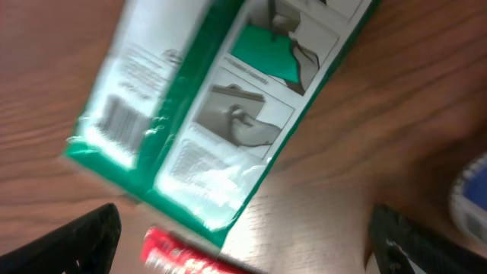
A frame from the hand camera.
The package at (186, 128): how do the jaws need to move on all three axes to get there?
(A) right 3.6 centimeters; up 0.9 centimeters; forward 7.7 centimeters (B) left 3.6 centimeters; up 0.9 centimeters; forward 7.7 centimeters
B
